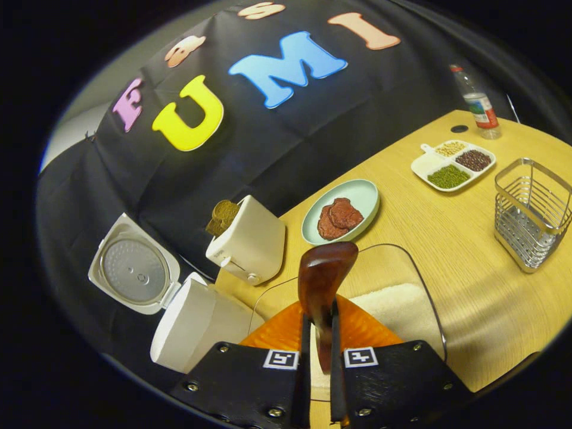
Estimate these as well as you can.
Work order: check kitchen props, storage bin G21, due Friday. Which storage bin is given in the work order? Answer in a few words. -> Storage bin G21
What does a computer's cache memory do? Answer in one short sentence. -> It keeps frequently used data close to the processor so it can be reached quickly.
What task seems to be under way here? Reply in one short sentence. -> The gripper is holding a dark-handled tool, apparently for some food preparation.
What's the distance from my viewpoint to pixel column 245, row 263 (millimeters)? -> I'd estimate 417mm.
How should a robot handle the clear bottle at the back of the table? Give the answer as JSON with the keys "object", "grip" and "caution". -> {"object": "clear bottle", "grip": "hold it gently around the middle", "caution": "keep it upright and avoid squeezing hard"}
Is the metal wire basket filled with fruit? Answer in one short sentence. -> No, the wire basket has no fruit in it.
